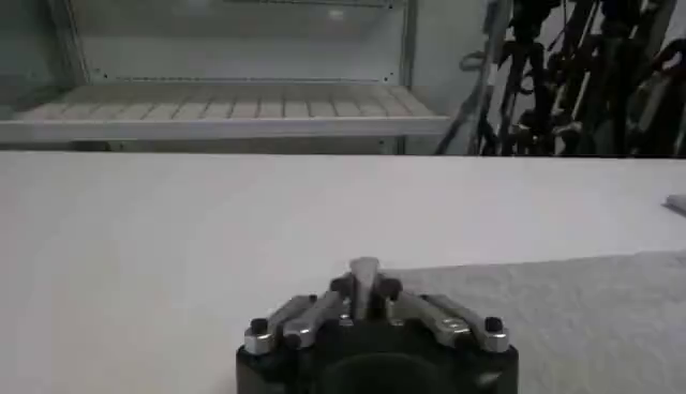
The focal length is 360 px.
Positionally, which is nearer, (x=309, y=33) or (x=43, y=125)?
(x=43, y=125)

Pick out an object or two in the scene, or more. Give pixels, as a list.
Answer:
- grey cloth (601, 309)

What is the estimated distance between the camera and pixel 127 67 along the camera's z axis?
993 mm

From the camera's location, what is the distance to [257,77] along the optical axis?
1.033 m

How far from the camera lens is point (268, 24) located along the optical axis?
0.998 metres

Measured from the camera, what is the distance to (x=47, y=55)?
0.889 m

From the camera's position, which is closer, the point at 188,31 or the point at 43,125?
the point at 43,125

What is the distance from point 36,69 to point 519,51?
3.896ft

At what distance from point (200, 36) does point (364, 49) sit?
1.549 feet

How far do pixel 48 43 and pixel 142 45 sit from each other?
209 mm

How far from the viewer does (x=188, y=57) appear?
1.002 m

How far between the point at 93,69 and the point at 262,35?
1.561 ft

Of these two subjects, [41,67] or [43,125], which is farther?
[41,67]

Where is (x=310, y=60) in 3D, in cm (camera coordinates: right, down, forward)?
(-10.1, -42.4, 106.0)

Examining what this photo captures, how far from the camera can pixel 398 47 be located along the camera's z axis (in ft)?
3.507

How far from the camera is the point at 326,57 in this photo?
3.472ft

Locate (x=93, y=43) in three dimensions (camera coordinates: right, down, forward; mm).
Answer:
(-683, -432, 957)

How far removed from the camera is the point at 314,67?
1070mm
